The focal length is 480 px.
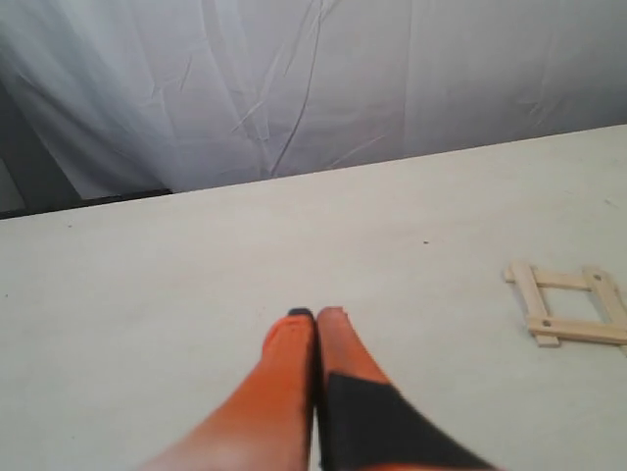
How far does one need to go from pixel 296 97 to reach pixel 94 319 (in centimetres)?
46.2

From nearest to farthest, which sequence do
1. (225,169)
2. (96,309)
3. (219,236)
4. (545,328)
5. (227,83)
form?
(545,328), (96,309), (219,236), (227,83), (225,169)

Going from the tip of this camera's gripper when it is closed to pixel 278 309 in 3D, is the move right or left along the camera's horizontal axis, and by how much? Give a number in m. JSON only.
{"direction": "left", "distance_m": 0.037}

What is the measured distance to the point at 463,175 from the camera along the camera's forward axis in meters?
0.711

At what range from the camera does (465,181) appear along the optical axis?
2.291 ft

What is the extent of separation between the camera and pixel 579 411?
411 mm

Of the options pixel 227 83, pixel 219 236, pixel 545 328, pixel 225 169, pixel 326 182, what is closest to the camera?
pixel 545 328

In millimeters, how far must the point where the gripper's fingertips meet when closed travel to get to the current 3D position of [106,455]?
362

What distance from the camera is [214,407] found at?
42.6 centimetres

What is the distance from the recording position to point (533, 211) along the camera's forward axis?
635mm

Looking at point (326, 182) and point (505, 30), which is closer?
point (326, 182)

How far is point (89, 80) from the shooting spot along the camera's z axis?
75.7 cm

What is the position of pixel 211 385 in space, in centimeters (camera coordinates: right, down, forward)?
(-9.2, 15.7, 44.3)

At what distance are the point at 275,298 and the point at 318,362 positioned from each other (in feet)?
1.423

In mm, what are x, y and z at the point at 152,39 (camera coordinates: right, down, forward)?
(-232, -253, 707)

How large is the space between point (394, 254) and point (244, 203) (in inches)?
8.89

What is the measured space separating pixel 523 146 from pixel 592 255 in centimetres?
25.9

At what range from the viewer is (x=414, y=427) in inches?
2.74

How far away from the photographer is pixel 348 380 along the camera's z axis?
3.28 inches

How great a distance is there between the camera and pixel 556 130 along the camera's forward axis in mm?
931

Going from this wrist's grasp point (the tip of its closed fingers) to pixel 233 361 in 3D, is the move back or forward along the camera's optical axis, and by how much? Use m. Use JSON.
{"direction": "forward", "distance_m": 0.343}

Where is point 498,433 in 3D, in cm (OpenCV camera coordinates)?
(15.2, 17.9, 39.8)

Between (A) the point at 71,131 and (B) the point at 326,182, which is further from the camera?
(A) the point at 71,131

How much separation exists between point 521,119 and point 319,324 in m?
0.901

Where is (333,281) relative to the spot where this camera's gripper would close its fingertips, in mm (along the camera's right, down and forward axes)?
(23, 44, 425)

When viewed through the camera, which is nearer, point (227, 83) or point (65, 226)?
point (65, 226)

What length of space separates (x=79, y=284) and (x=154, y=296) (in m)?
0.095
